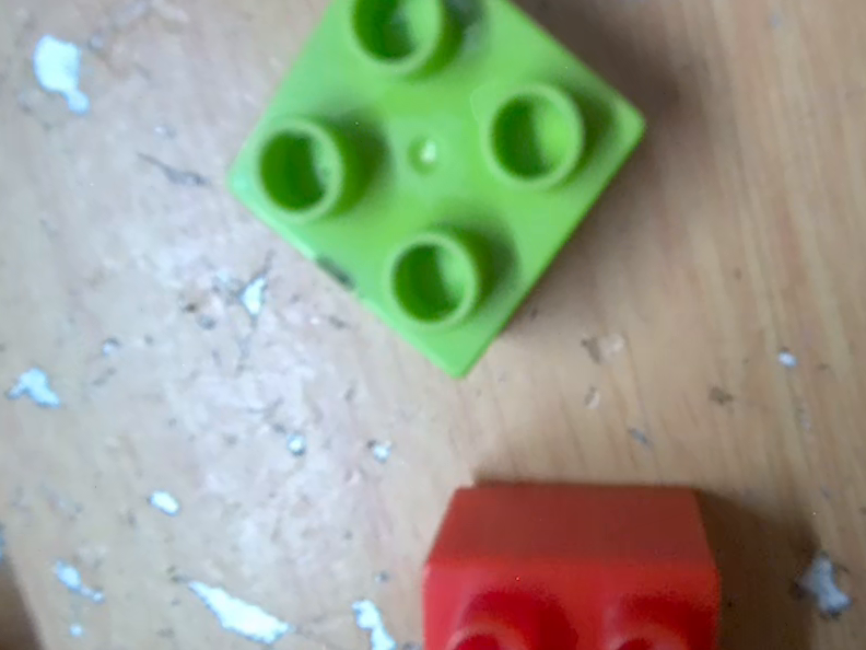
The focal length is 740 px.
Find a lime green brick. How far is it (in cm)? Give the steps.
Location: (440, 141)
Edge pixels: (305, 44), (559, 251)
Size in the image = √((559 − 305)² + (251 − 44)²) = 328 px
Real size ≈ 3.0 cm
Distance = focal length × real size ÷ size in the image = 740 × 3.0 ÷ 328 = 6.8 cm
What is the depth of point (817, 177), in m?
0.085
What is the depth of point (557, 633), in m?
0.077
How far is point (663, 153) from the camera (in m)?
0.087
